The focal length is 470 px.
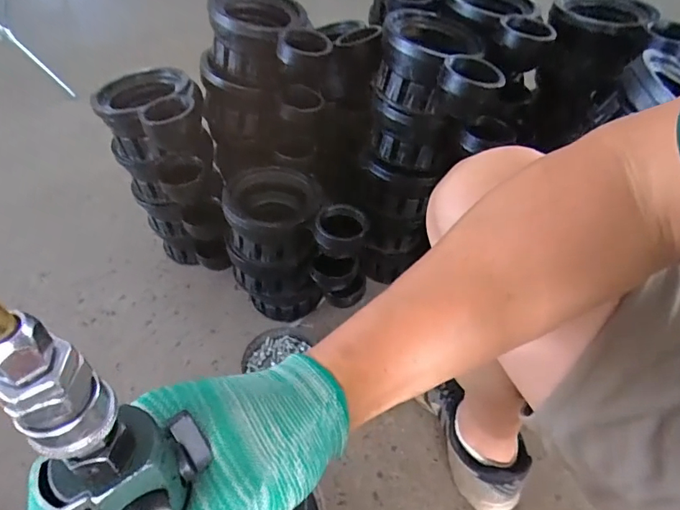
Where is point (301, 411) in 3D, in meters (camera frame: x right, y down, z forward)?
(-0.019, 0.077, 0.229)

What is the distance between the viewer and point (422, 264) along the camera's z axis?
281mm

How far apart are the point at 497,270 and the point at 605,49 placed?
583mm

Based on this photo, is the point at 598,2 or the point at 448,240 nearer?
the point at 448,240

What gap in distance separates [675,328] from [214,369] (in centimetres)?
65.8

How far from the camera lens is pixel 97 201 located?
3.481ft

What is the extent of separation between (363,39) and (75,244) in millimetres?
710

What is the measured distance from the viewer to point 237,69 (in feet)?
2.276

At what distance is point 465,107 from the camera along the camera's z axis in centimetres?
57.2

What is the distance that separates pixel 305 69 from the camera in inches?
27.18

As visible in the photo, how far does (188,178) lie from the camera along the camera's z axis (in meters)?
0.735

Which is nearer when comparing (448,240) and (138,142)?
(448,240)

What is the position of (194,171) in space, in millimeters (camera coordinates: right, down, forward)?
(-227, -131, 730)

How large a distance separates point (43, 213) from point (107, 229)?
12.5 cm

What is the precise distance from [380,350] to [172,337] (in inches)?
26.28

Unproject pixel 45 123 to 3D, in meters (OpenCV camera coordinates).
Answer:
(-0.769, -0.344, 1.217)

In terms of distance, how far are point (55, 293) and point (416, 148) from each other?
0.710 metres

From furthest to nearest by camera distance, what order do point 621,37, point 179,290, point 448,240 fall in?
1. point 179,290
2. point 621,37
3. point 448,240

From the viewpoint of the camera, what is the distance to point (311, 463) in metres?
0.222

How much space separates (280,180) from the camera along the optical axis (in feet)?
2.354

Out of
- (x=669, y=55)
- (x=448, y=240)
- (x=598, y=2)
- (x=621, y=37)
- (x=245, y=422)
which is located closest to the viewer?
(x=245, y=422)

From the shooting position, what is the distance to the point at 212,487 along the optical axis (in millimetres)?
198
